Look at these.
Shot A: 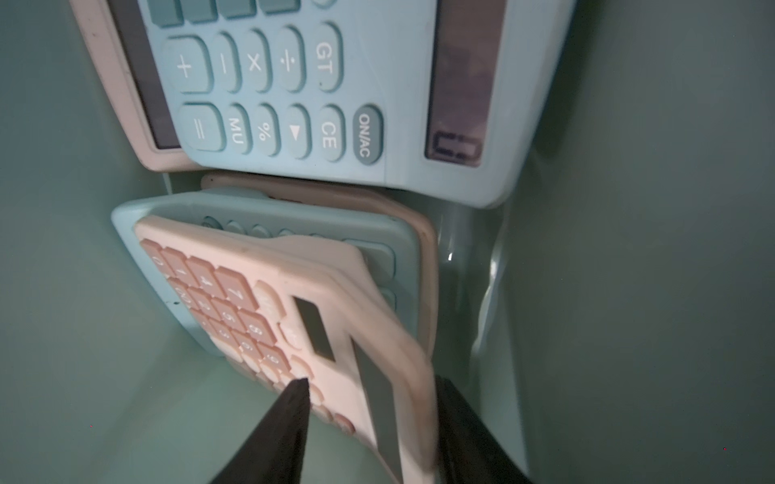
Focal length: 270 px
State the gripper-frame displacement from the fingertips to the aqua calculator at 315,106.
2.0 centimetres left / 8.4 centimetres up / 3.9 centimetres forward.

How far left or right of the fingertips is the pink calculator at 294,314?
2.6 centimetres left.

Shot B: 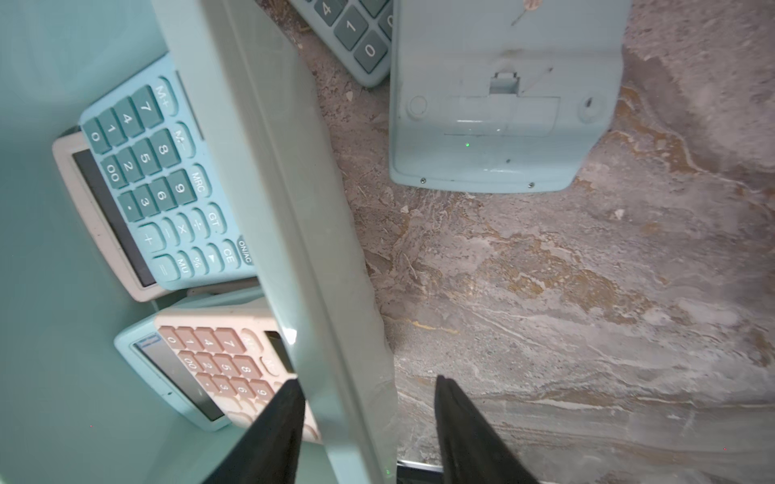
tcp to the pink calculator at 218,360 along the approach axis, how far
~5.8 centimetres.

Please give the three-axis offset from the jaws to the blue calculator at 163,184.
13.0 centimetres left / 4.1 centimetres up / 10.0 centimetres forward.

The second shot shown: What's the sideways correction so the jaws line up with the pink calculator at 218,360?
9.8 centimetres left.

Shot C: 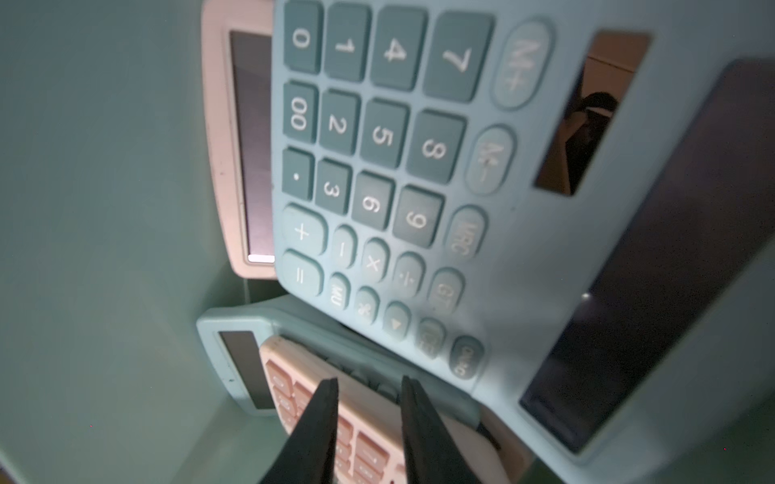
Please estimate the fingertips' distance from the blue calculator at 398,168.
~7.3 centimetres.

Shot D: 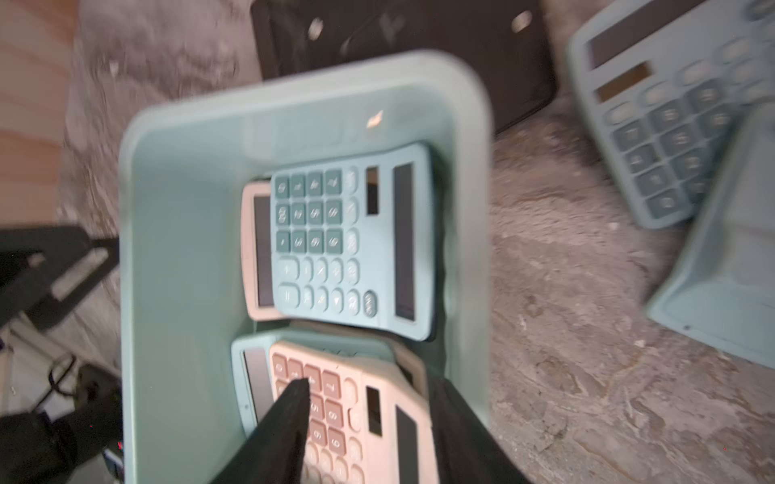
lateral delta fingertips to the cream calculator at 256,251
10.0 centimetres left.

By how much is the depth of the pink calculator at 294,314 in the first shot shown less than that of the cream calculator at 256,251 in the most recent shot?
14.2 centimetres.

